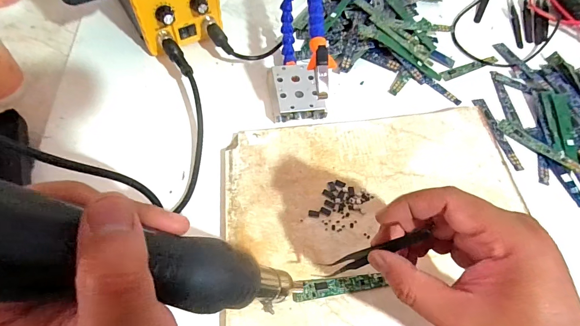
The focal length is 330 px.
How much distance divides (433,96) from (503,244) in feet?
0.91

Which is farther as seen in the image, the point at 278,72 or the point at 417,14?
the point at 417,14

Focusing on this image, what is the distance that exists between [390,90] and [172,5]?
27.0 cm

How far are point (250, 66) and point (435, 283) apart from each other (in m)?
0.32

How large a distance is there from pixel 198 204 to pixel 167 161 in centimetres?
6.1

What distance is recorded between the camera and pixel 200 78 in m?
0.39

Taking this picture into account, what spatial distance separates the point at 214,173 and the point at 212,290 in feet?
0.58

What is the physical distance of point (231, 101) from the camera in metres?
0.38

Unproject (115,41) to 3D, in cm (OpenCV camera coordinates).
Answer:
(-21.4, -14.9, 40.7)

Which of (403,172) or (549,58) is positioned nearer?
(403,172)

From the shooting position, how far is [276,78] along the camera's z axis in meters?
0.38

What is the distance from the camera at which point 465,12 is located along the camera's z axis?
1.629 feet

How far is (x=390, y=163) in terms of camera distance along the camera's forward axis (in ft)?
1.14

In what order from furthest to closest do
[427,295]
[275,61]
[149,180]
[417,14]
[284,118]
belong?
[417,14] > [275,61] > [284,118] > [149,180] > [427,295]

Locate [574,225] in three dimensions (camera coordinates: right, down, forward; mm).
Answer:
(299, 66, 349)

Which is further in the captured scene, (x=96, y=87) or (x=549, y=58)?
(x=549, y=58)

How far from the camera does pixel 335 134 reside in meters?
0.36

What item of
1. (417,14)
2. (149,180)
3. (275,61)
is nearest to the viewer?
(149,180)

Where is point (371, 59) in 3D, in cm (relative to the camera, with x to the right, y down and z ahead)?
(10.4, -13.2, 42.2)

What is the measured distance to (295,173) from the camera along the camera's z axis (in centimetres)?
33.2

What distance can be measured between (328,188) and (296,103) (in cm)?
10.2

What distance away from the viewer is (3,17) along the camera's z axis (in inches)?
16.78

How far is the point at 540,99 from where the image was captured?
0.41m
